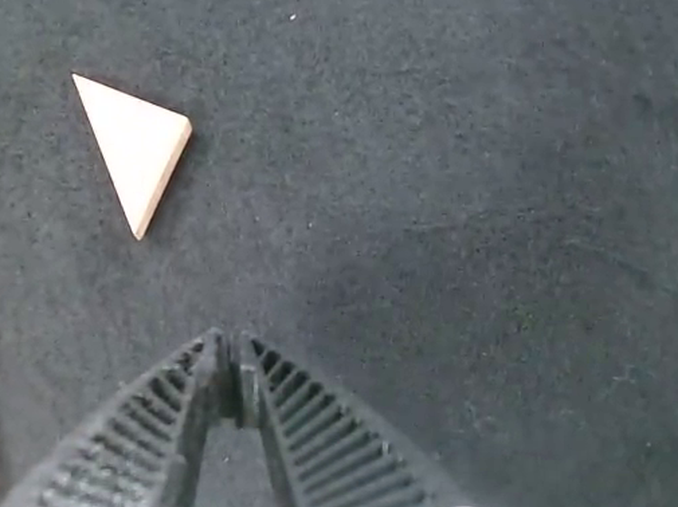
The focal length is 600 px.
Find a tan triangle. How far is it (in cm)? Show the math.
Location: (136, 144)
Endpoints: (104, 157), (191, 123)
Apparent span = √((191 − 104)² + (157 − 123)²) = 93 px
Actual span ≈ 2.5 cm
Distance = focal length × actual span ÷ apparent span = 600 × 2.5 ÷ 93 = 16.1 cm
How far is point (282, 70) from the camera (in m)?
0.173
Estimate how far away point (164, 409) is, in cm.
10.3
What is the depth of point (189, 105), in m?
0.173
